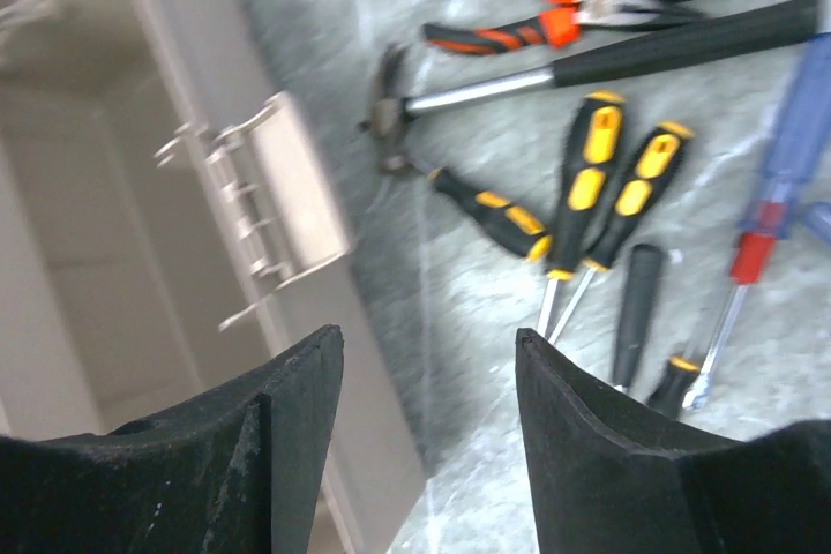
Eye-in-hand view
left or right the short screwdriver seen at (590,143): right
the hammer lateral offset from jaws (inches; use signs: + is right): 6
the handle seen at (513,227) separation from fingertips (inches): 6
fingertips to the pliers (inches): 8
